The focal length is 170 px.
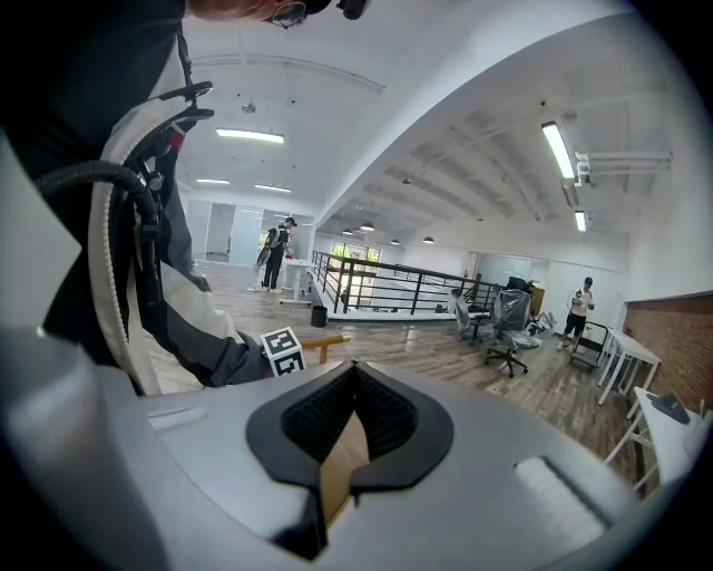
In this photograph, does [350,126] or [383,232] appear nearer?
[350,126]

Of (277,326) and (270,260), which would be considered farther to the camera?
(270,260)

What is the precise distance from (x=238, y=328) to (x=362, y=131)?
3447 mm

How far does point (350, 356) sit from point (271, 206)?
5454 millimetres

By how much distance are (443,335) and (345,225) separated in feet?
14.345

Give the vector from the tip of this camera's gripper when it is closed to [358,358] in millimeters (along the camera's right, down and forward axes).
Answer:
(24, 816, 1617)

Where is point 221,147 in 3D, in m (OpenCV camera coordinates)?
(-3.836, -3.709, 3.224)

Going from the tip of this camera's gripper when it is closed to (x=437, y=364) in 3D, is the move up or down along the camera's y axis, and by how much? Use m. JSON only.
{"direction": "down", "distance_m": 0.972}

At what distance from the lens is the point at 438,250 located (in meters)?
5.227

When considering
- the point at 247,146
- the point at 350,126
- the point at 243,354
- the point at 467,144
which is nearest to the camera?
the point at 243,354

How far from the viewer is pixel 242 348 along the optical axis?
0.243m

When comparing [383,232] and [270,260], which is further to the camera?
[383,232]

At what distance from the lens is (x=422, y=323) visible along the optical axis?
3.082 meters

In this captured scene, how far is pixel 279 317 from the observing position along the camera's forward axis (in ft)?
7.732

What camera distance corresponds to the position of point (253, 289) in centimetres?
329.7

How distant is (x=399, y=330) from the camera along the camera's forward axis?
264.6 cm

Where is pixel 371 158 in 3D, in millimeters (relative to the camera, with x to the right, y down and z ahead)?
(174, -1401, 1718)

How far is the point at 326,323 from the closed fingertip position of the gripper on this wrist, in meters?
2.474

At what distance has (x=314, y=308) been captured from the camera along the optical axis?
2.360m

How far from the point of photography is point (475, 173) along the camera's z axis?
3.080m

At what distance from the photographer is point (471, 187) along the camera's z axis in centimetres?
370.4

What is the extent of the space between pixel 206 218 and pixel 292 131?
4327 mm

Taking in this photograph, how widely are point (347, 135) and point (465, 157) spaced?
8.212 feet

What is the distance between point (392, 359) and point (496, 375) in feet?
4.412

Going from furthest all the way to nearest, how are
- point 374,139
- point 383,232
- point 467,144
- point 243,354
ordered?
1. point 383,232
2. point 467,144
3. point 374,139
4. point 243,354

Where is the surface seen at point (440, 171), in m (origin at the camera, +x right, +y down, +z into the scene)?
(2.072, -2.654, 3.477)

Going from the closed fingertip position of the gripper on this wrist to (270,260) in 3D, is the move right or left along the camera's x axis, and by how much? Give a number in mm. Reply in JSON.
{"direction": "left", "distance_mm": 1781}
